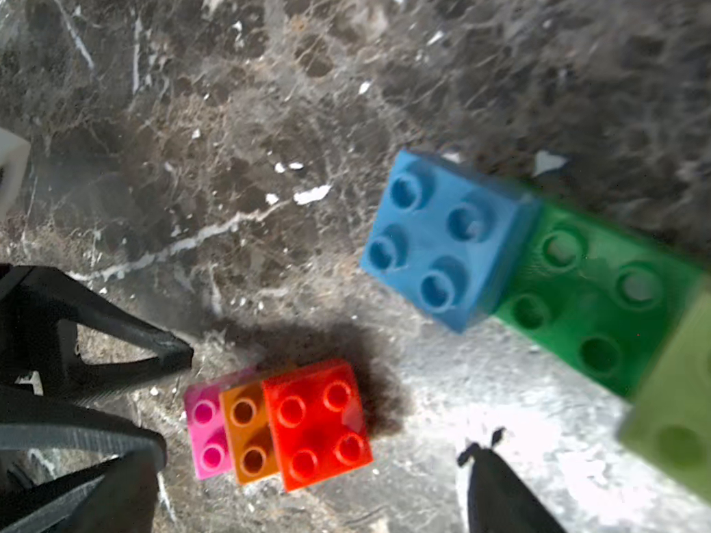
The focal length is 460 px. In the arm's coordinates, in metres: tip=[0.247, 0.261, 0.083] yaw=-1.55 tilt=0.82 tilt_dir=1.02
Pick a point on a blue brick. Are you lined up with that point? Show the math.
Blue brick: pixel (456, 220)
Spot straight below the gripper: (460, 364)
Offset right in the picture ≈ 0.016 m
Offset up in the picture ≈ 0.047 m
Picture right, in the arm's axes = (cos(yaw), sin(yaw)) = (cos(-1.55), sin(-1.55)) = (0.021, -1.000)
Picture up, in the arm's axes = (-sin(yaw), cos(yaw)) = (1.000, 0.021)
Move = offset right · picture right + offset up · picture up = 0.016 · (0.021, -1.000) + 0.047 · (1.000, 0.021) = (0.047, -0.015) m
Target = tip + move = (0.247, 0.261) + (0.047, -0.015) = (0.294, 0.246) m
Length of the move = √(0.047² + (-0.015)²) = 0.049 m
Lined up (within 0.02 m)? 0.049 ≥ 0.02, so no
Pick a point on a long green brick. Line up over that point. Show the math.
Long green brick: pixel (597, 289)
Spot straight below the gripper: (460, 364)
Offset right in the picture ≈ 0.041 m
Offset up in the picture ≈ 0.032 m
Picture right, in the arm's axes = (cos(yaw), sin(yaw)) = (cos(-1.55), sin(-1.55)) = (0.021, -1.000)
Picture up, in the arm's axes = (-sin(yaw), cos(yaw)) = (1.000, 0.021)
Move = offset right · picture right + offset up · picture up = 0.041 · (0.021, -1.000) + 0.032 · (1.000, 0.021) = (0.033, -0.040) m
Target = tip + move = (0.247, 0.261) + (0.033, -0.040) = (0.280, 0.221) m
Length of the move = √(0.033² + (-0.040)²) = 0.052 m
Lined up before moving (within 0.02 m)? 0.052 ≥ 0.02, so no
